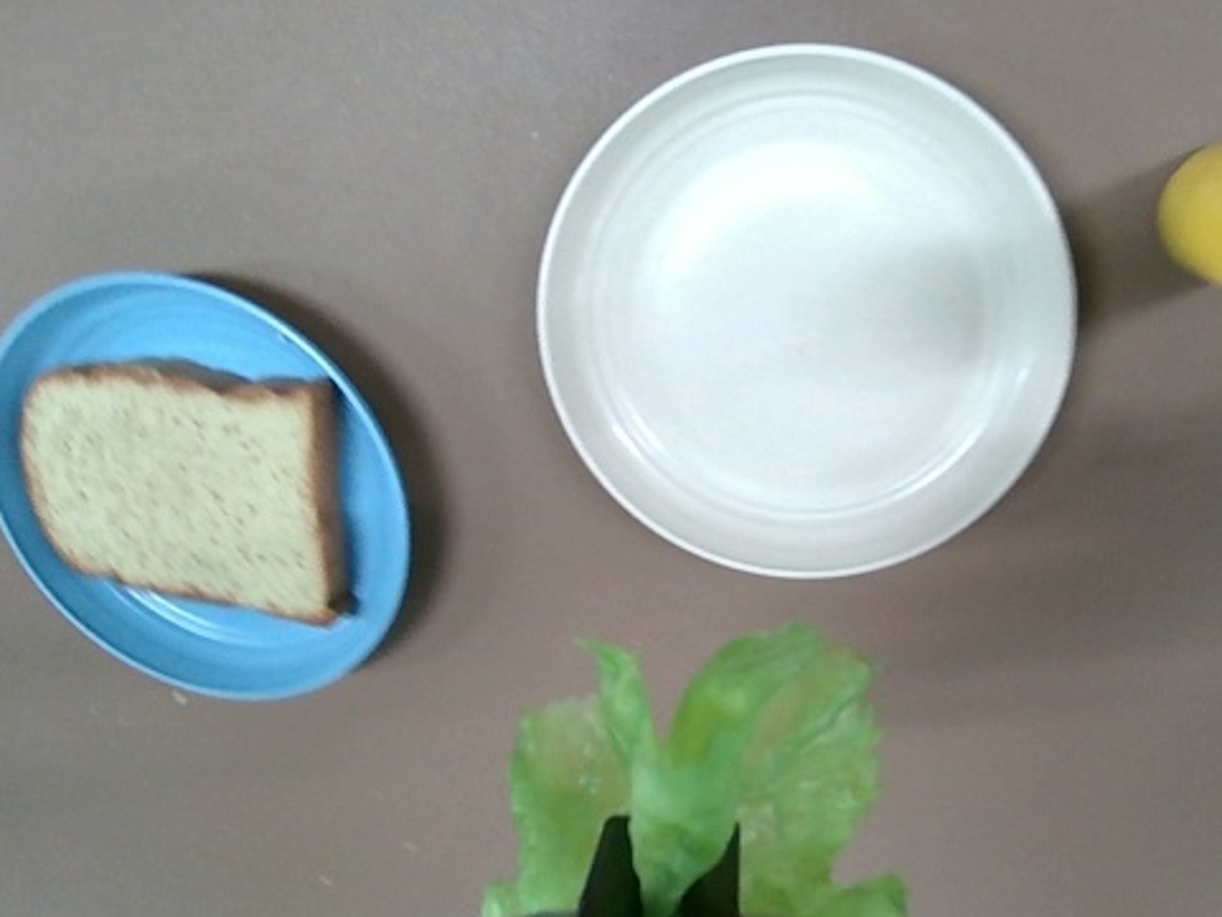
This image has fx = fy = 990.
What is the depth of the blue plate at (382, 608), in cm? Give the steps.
Actual span ≈ 19.9 cm
Edges: (22, 313), (367, 657)
Span in pixels = sqrt((367 - 22)^2 + (657 - 313)^2) = 487 px
Depth = focal length * actual span / span in pixels = 990 * 19.9 / 487 = 40.5 cm
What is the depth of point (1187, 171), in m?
0.34
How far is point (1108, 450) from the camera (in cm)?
39.5
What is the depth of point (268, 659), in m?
0.47
